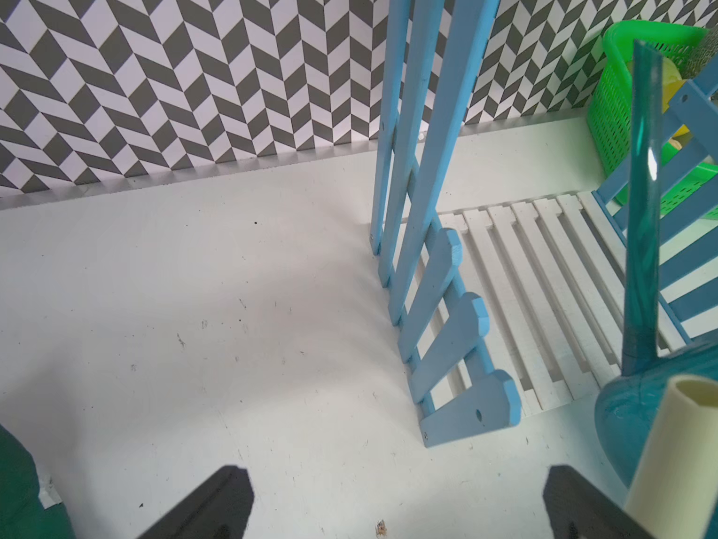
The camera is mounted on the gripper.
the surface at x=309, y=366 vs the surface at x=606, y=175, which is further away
The surface at x=606, y=175 sits farther back.
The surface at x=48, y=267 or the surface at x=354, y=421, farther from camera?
Farther: the surface at x=48, y=267
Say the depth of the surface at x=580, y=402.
Depth: 28.7 cm.
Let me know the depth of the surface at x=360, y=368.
29.4 cm from the camera.
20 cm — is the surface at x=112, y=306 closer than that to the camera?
no
